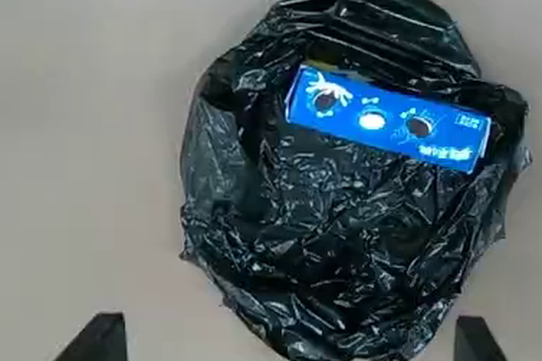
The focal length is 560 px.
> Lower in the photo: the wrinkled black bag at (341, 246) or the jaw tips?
The jaw tips.
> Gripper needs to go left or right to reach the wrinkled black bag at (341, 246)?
Right.
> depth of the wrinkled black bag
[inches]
23.1 inches.
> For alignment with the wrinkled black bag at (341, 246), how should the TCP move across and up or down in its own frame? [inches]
0.8 inches to the right / 4.4 inches down.
